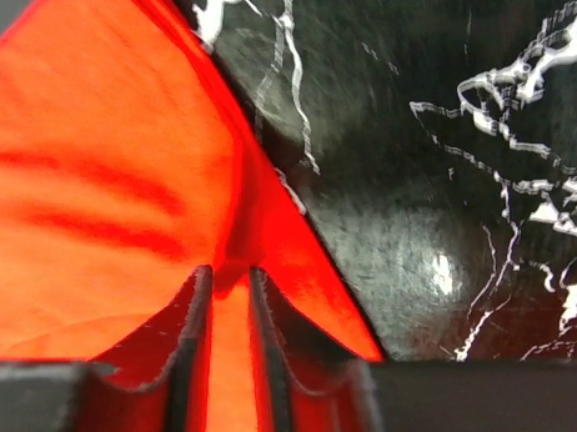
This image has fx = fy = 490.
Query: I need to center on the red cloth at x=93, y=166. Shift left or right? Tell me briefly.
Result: For alignment with the red cloth at x=93, y=166, the direction of travel is left.
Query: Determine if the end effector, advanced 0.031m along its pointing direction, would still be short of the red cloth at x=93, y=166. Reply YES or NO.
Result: YES
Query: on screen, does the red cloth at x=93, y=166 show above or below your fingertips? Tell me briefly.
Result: The red cloth at x=93, y=166 appears above the fingertips in the picture.
